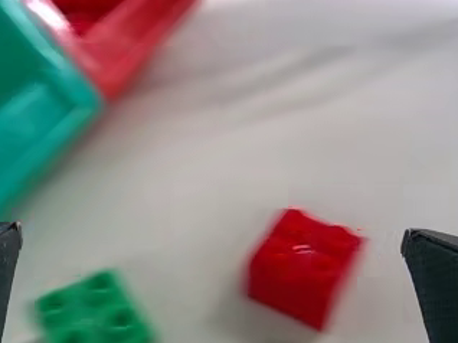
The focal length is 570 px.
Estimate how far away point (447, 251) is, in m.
0.090
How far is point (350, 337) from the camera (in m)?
0.178
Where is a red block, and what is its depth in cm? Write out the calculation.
Location: (303, 261)
Endpoints: (279, 311), (320, 222)
Size in the image = √((320 − 279)² + (311 − 222)²) = 98 px
Actual size ≈ 3.5 cm
Depth = focal length × actual size / size in the image = 570 × 3.5 / 98 = 20.4 cm
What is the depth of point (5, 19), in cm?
23.3
